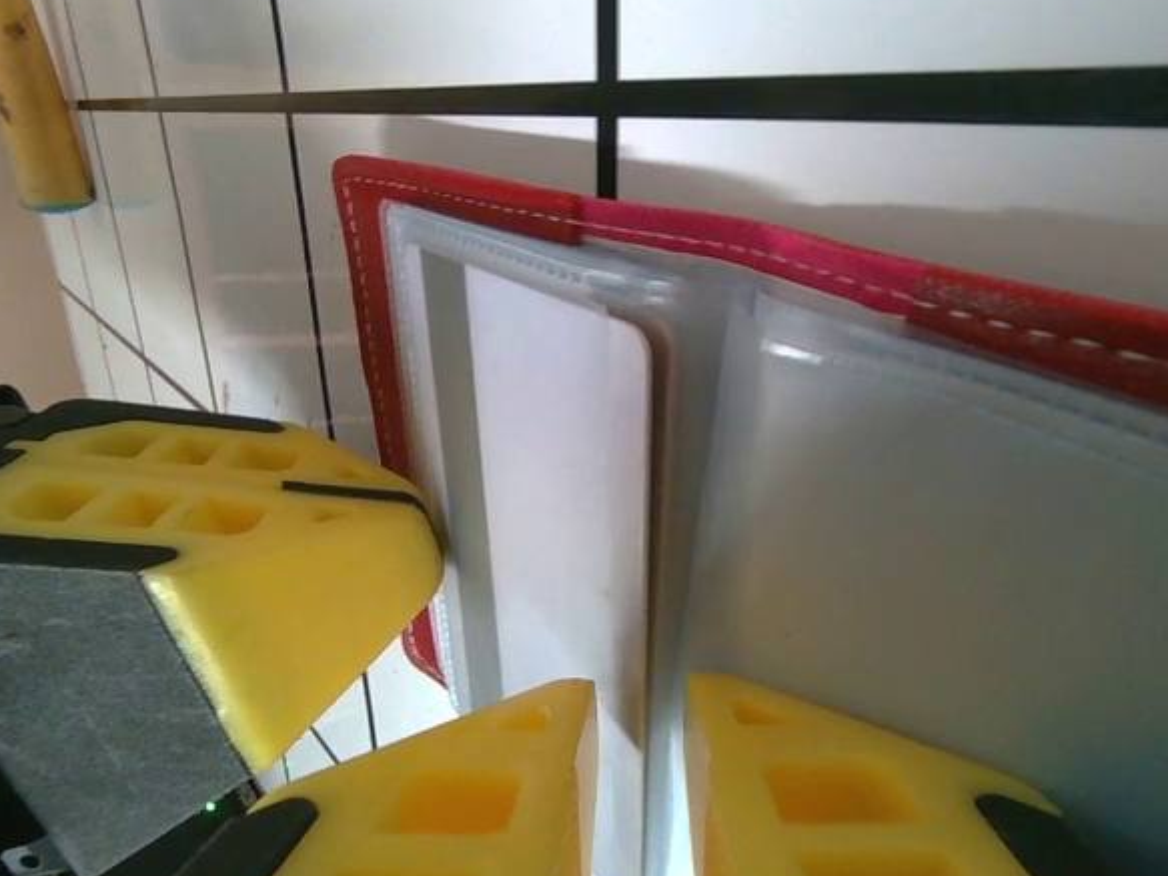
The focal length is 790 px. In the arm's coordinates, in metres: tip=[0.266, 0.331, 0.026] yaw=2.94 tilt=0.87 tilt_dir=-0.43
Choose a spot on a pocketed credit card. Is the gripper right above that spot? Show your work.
Pocketed credit card: at (553, 518)
Where the gripper would land: (643, 716)
Error right in the picture: about -0.016 m
Error up in the picture: about 0.020 m
Picture right, in the arm's axes = (cos(yaw), sin(yaw)) = (cos(2.94), sin(2.94)) = (-0.980, 0.200)
Picture up, in the arm's axes = (-sin(yaw), cos(yaw)) = (-0.200, -0.980)
Move = error right * picture right + error up * picture up = -0.016 * (-0.980, 0.200) + 0.020 * (-0.200, -0.980) = (0.012, -0.023) m
Target = tip + move = (0.266, 0.331) + (0.012, -0.023) = (0.278, 0.308) m
Distance to move = sqrt(0.012^2 + (-0.023)^2) = 0.026 m
Lined up (within 0.02 m)? 0.026 >= 0.02, so no
